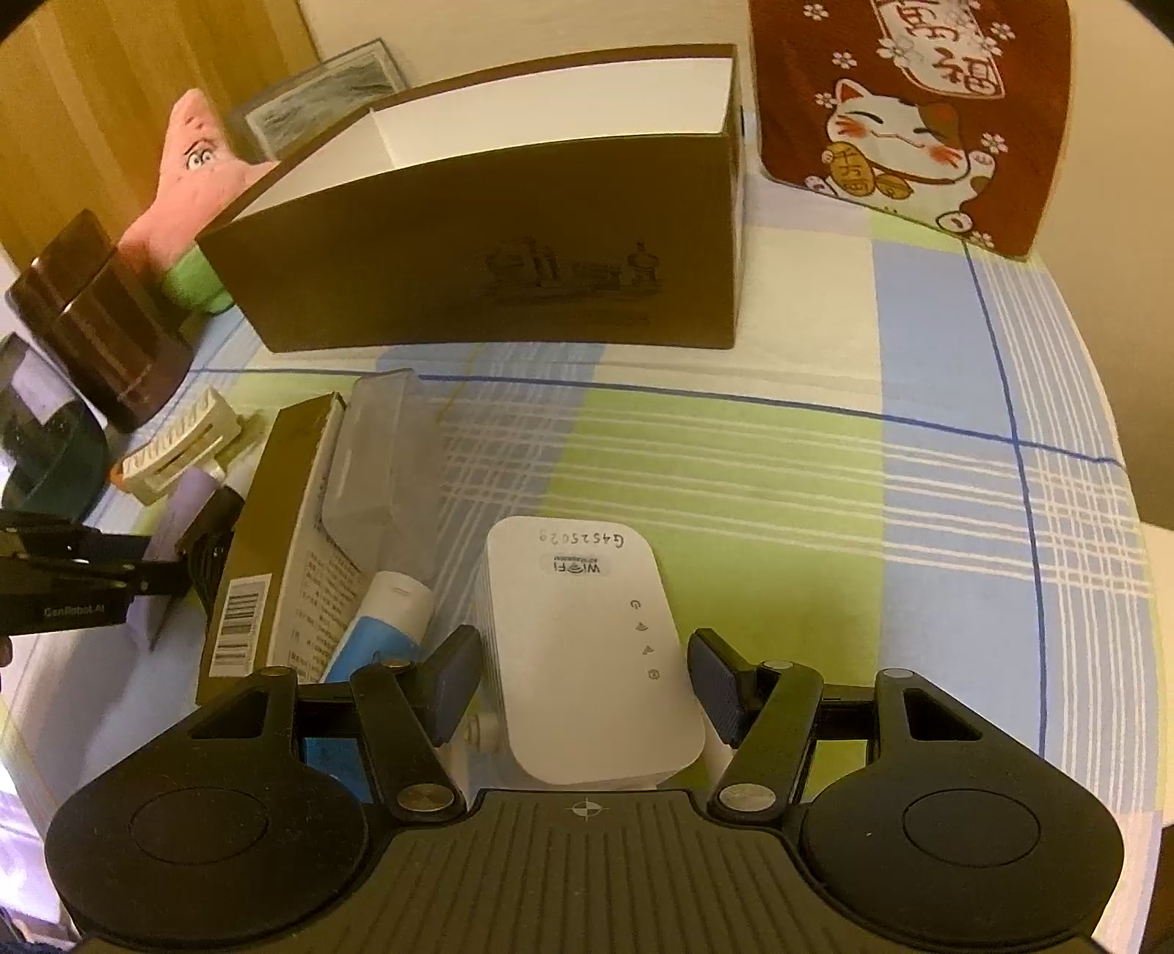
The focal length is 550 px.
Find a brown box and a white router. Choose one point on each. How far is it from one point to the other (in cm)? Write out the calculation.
Brown box: pixel (605, 236), depth ≈ 23.1 cm
White router: pixel (588, 693), depth ≈ 12.2 cm
Gap in the image plane ≈ 16.8 cm
Depth gap = 23.1 − 12.2 = 10.9 cm
Distance = √(gap in the image plane² + depth gap²) = √(16.8² + 10.9²) = 20.0 cm
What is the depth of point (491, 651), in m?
0.128
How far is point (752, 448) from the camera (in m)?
0.238
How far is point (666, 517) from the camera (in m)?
0.227
